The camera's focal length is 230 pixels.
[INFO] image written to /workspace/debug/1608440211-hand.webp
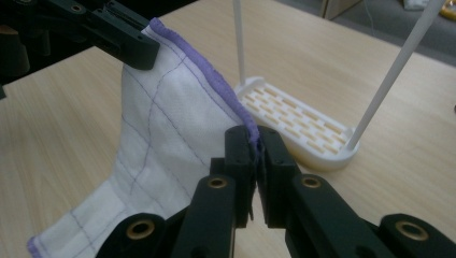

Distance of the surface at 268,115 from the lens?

The z-distance from the camera to the surface at 268,115 is 30.0 centimetres.

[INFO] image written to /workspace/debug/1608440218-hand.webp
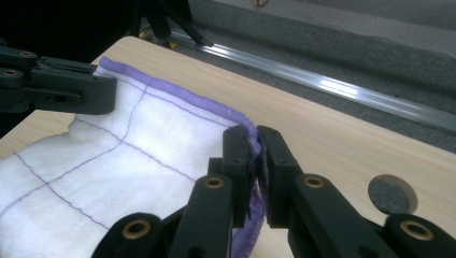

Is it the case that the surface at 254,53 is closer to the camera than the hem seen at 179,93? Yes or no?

No

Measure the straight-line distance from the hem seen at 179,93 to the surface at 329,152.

Straight-line distance, the hem seen at 179,93 to the surface at 329,152: 23.9 centimetres.

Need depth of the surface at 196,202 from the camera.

The distance between the camera and the surface at 196,202 comes out to 6.1 centimetres.

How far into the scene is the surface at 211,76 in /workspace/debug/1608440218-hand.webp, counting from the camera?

The z-distance from the camera to the surface at 211,76 in /workspace/debug/1608440218-hand.webp is 39.9 centimetres.

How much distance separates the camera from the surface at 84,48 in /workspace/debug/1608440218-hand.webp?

The image puts the surface at 84,48 in /workspace/debug/1608440218-hand.webp at a depth of 112.8 centimetres.

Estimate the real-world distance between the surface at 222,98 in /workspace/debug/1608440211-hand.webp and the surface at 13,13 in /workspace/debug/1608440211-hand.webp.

A string stretched from the surface at 222,98 in /workspace/debug/1608440211-hand.webp to the surface at 13,13 in /workspace/debug/1608440211-hand.webp would measure 12.6 centimetres.

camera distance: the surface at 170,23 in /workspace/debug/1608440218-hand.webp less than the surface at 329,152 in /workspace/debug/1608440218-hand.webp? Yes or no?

No

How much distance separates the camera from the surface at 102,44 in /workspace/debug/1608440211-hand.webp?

Along the camera's viewing axis, the surface at 102,44 in /workspace/debug/1608440211-hand.webp is 14.0 centimetres out.

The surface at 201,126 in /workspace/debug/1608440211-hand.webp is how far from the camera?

The camera depth at the surface at 201,126 in /workspace/debug/1608440211-hand.webp is 11.4 centimetres.

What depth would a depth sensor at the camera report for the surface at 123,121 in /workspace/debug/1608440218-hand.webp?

From the lens, the surface at 123,121 in /workspace/debug/1608440218-hand.webp is about 12.8 centimetres away.

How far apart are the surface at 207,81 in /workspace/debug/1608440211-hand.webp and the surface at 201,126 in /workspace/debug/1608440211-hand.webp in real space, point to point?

The real-world distance between the surface at 207,81 in /workspace/debug/1608440211-hand.webp and the surface at 201,126 in /workspace/debug/1608440211-hand.webp is approximately 2.3 centimetres.

